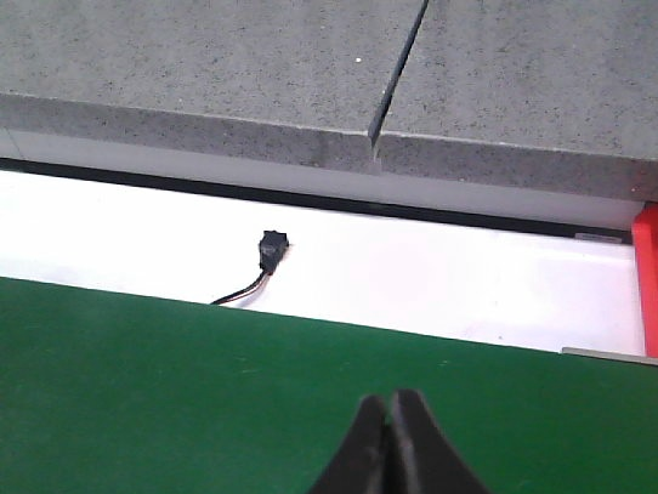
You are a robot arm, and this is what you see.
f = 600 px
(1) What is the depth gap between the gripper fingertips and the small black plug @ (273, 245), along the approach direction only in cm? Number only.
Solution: 38.6
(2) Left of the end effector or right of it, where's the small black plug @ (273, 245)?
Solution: left
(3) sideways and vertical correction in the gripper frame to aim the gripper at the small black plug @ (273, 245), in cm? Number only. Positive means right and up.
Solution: [-10.0, -8.2]
